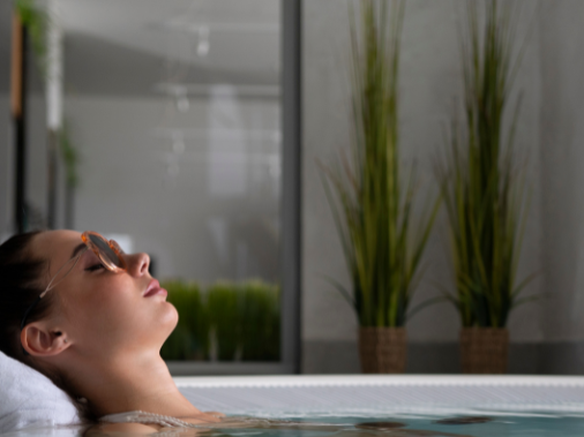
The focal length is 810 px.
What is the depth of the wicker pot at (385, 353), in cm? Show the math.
Edge pixels: (358, 350), (406, 350)
Real size ≈ 19.8 cm
Size in the image = 406 − 358 = 48 px
Distance = focal length × real size / size in the image = 810 × 19.8 / 48 = 334.1 cm
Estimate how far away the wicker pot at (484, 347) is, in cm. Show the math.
Edge pixels: (460, 350), (508, 350)
Real size ≈ 19.9 cm
Size in the image = 508 − 460 = 48 px
Distance = focal length × real size / size in the image = 810 × 19.9 / 48 = 335.8 cm
